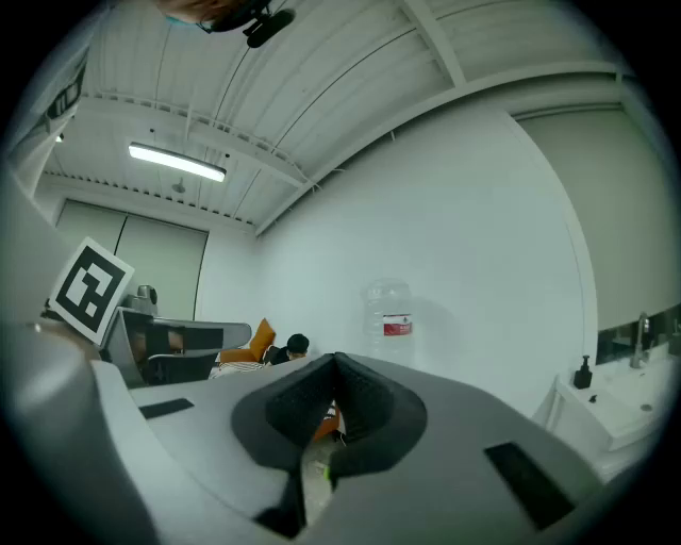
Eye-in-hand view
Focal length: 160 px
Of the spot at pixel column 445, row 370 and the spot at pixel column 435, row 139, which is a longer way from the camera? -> the spot at pixel column 435, row 139
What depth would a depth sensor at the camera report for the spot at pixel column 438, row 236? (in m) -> 0.87 m
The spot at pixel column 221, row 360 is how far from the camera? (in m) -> 1.74 m
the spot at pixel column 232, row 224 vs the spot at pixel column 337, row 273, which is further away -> the spot at pixel column 232, row 224
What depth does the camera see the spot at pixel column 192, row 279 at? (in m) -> 2.33 m
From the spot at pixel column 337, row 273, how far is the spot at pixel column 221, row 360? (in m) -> 2.00 m
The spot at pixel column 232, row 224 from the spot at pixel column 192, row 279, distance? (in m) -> 1.33 m
